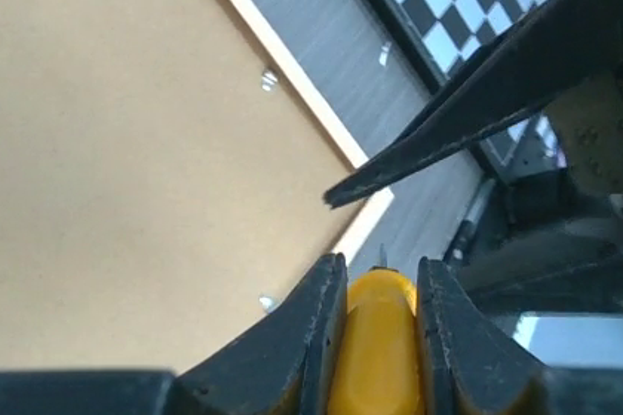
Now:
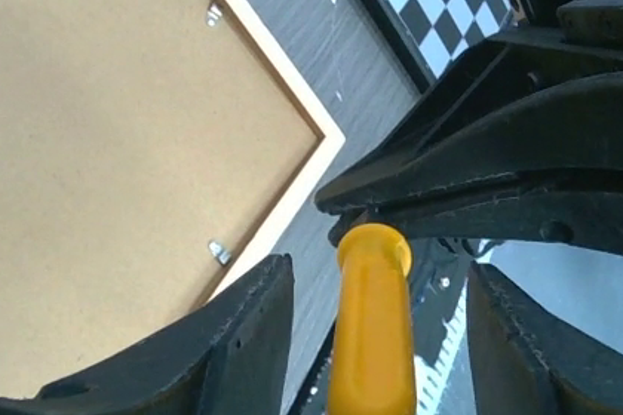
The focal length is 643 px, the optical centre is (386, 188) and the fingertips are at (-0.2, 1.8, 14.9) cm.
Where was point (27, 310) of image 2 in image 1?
[92, 360]
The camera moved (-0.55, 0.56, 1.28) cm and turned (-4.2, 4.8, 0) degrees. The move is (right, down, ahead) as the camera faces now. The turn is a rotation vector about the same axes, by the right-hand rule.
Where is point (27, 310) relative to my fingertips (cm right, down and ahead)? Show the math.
In image 1: (92, 360)
Lens distortion: small
Without the rotation = (92, 360) rotated by (4.2, -4.8, 0) degrees = (30, 317)
Shift in y = 317 - 310 = 7 px, too small to triangulate
Depth: about 30.2 cm
Right of the camera: about -17.0 cm
Down from the camera: about 5.8 cm
Offset = (right, down, depth) - fingertips = (-17.0, 5.8, 30.2) - (-0.2, 1.8, 14.9) = (-16.8, 4.0, 15.3) cm
Between the fingers? no
